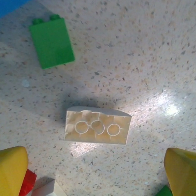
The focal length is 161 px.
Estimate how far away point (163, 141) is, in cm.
19.6
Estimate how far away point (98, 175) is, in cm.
19.6
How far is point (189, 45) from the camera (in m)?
0.172
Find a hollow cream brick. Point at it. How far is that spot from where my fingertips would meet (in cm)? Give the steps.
Where the fingertips would meet: pixel (95, 155), depth: about 9.3 cm
Hollow cream brick: pixel (97, 127), depth: about 15.7 cm
Forward = object depth - fingertip depth = 15.7 - 9.3 = 6.4 cm
Right of the fingertips: about 0.3 cm
Down from the fingertips: about -0.5 cm
Distance = sqrt(forward^2 + right^2 + down^2) = sqrt(6.4^2 + 0.3^2 + (-0.5)^2) = 6.4 cm
